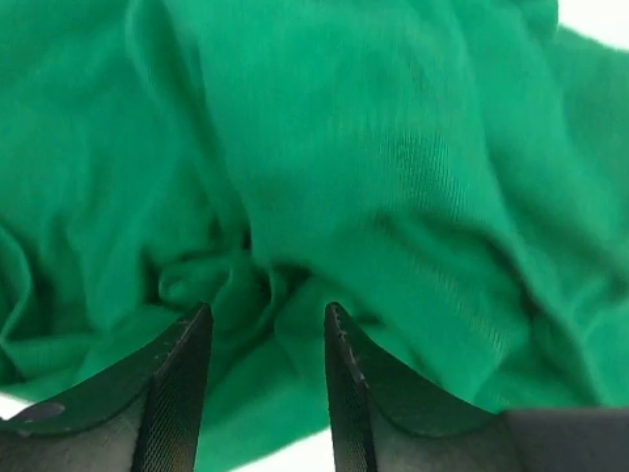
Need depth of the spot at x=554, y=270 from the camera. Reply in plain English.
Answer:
It's 17.3 cm away.
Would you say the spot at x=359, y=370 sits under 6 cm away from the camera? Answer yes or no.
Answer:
no
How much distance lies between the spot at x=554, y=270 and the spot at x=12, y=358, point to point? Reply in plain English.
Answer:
Approximately 19.2 cm.
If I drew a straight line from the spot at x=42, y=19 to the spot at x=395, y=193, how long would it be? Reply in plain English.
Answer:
Around 13.1 cm, point to point.
